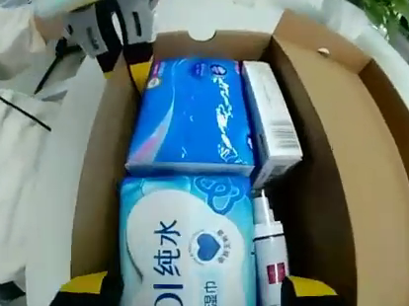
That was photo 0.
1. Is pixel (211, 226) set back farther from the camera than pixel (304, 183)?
No
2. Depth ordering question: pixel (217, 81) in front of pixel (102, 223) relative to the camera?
No
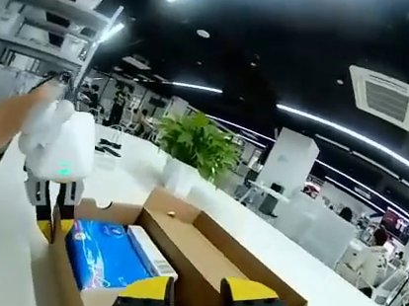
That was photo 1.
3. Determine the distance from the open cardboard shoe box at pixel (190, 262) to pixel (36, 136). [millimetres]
227 millimetres or so.
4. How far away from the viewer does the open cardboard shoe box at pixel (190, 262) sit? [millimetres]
Estimated at 238 millimetres.
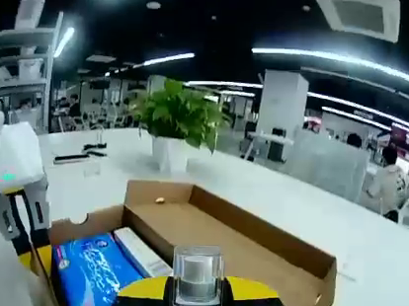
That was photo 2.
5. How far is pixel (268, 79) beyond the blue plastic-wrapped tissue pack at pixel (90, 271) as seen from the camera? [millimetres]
I'd say 4804 millimetres.
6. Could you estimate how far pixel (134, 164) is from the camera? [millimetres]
825 millimetres.
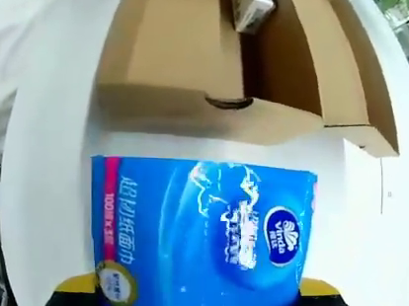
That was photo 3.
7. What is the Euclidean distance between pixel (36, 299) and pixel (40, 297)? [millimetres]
Around 9 millimetres, point to point.
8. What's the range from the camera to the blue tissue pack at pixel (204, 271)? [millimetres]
I'd say 58 millimetres.
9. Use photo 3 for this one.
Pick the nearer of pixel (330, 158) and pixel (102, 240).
Pixel (102, 240), it seems.
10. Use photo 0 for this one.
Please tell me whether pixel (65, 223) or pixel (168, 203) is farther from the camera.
Pixel (65, 223), it's more distant.
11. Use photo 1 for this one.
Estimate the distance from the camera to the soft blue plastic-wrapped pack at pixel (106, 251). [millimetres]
That's 220 millimetres.
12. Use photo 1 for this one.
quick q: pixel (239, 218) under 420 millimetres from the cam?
No
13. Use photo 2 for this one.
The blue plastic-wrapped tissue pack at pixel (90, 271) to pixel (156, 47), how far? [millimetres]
Approximately 5014 millimetres.
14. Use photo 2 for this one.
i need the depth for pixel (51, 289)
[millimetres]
Depth: 170 millimetres.
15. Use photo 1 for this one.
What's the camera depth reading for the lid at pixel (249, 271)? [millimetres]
Its depth is about 326 millimetres.
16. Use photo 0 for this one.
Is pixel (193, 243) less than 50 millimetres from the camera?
No
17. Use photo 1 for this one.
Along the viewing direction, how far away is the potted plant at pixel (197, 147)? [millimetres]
766 millimetres.
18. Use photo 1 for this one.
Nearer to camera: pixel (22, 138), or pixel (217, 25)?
Pretty sure it's pixel (22, 138).
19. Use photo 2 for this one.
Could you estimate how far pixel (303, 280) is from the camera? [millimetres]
Its depth is about 222 millimetres.
